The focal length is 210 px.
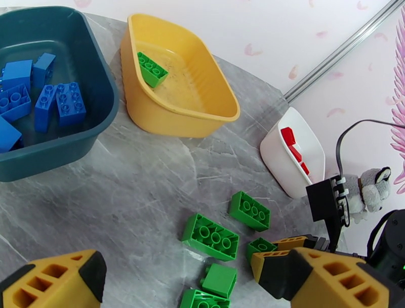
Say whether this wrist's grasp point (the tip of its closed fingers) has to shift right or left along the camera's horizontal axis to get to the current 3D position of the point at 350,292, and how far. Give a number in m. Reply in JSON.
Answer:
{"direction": "right", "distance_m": 0.050}

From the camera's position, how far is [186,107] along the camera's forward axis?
1.101 feet

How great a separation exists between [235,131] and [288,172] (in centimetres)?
12.5

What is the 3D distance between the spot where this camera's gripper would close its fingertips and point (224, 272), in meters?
0.139

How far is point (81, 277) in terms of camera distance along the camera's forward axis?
66mm

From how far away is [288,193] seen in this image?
0.386 m

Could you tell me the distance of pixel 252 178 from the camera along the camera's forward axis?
1.150 ft

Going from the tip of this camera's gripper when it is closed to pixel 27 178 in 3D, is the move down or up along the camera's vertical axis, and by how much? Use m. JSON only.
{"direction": "up", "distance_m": 0.029}

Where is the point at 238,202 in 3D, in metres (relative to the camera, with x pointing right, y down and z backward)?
(0.054, 0.057, -0.269)

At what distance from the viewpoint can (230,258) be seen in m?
0.218

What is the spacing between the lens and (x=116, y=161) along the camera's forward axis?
0.221 m

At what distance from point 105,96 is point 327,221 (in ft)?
0.924

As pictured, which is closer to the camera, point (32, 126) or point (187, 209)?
point (32, 126)

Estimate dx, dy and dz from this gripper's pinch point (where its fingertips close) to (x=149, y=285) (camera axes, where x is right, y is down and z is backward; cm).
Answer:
(-4.8, 7.3, -8.2)

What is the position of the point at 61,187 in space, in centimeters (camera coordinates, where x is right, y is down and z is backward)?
(-12.9, 2.7, -16.9)

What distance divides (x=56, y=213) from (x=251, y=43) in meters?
0.605

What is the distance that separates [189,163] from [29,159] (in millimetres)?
200

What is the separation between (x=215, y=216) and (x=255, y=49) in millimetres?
513

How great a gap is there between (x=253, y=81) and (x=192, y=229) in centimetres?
54.1

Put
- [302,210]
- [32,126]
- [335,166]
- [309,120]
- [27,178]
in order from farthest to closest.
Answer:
1. [309,120]
2. [335,166]
3. [302,210]
4. [32,126]
5. [27,178]

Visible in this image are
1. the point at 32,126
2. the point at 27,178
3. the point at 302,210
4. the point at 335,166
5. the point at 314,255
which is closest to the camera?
the point at 314,255

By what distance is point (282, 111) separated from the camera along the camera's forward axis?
0.628 m

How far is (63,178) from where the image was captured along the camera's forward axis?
0.574 feet

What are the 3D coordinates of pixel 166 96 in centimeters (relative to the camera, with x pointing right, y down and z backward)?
(-4.8, -9.6, -31.8)

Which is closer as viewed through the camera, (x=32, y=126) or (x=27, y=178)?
(x=27, y=178)

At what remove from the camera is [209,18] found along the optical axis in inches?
17.06

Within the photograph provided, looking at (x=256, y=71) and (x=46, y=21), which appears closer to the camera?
(x=46, y=21)
